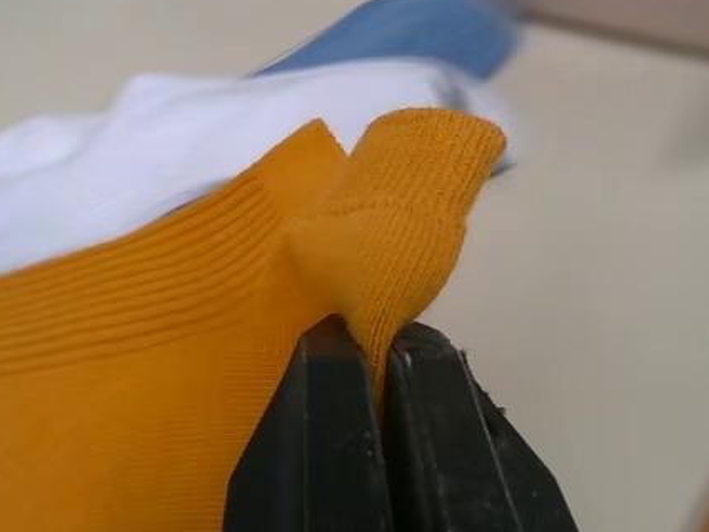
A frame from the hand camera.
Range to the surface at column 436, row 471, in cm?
6.4
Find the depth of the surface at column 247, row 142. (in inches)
8.5
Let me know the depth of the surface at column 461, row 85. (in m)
0.256
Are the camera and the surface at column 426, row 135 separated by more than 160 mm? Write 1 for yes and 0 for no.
0
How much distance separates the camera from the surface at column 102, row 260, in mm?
150
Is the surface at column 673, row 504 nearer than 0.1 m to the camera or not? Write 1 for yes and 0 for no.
0
